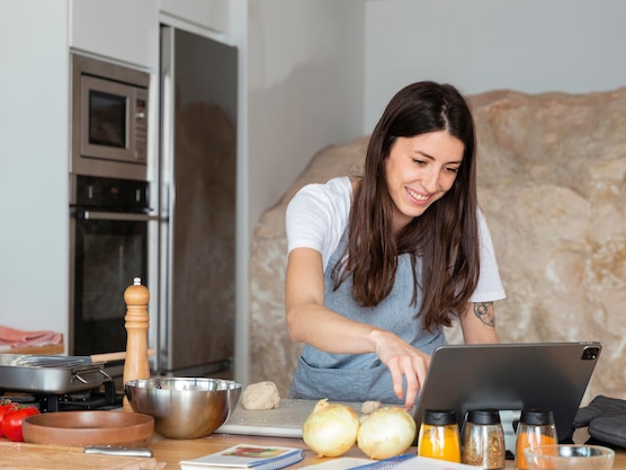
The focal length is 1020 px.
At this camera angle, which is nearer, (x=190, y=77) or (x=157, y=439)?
(x=157, y=439)

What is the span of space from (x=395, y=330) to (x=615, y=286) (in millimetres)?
1799

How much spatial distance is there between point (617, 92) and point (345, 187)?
2.36m

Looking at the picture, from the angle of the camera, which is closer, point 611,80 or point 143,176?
point 143,176

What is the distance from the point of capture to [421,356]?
1.61m

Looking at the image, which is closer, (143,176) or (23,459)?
(23,459)

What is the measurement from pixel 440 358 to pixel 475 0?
3805mm

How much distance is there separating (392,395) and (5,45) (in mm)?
1935

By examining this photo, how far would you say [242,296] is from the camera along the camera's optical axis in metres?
4.21

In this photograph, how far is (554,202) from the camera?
391 cm

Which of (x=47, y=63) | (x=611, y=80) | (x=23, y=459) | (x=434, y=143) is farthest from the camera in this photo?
(x=611, y=80)

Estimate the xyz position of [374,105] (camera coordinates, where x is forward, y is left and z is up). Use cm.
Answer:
(518, -31, 66)

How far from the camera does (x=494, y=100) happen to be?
4387 millimetres

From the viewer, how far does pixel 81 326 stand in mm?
3408

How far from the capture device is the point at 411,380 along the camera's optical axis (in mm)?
1550

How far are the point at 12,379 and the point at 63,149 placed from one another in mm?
1715

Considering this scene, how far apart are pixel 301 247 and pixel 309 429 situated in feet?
1.99

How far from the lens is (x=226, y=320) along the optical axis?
13.6 ft

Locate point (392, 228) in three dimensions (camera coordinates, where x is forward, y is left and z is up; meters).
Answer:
(2.25, -0.17, 0.01)

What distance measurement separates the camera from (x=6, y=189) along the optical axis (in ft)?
11.1

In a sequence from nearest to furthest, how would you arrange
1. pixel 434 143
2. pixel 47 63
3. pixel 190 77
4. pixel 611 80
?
pixel 434 143, pixel 47 63, pixel 190 77, pixel 611 80

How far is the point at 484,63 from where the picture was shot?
16.1 ft

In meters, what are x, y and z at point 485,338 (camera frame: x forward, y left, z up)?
(2.27, -0.38, -0.23)
